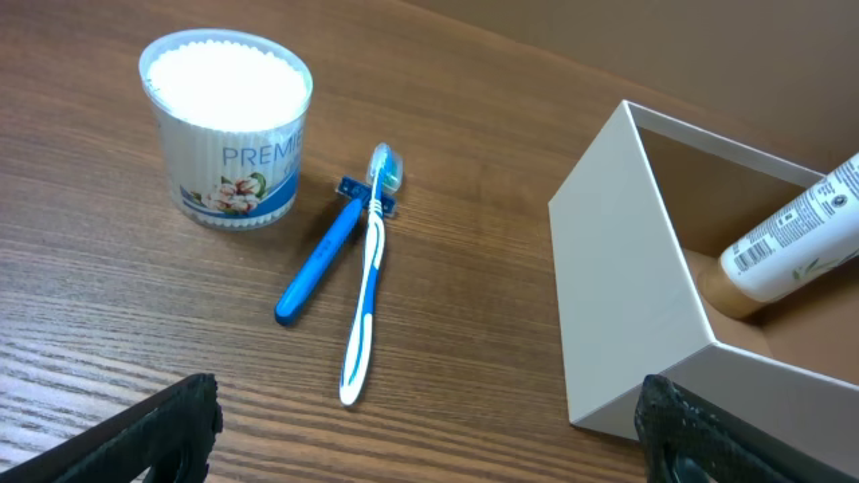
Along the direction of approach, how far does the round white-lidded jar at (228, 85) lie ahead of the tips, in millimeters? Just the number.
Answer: 161
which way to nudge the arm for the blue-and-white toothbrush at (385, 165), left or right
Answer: left
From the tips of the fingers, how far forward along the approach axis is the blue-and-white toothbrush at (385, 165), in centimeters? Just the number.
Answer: 22.8
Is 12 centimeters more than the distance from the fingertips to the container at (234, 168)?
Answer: no
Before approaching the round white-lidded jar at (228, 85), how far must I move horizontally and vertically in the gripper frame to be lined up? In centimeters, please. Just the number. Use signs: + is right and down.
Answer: (-10.2, -4.7)
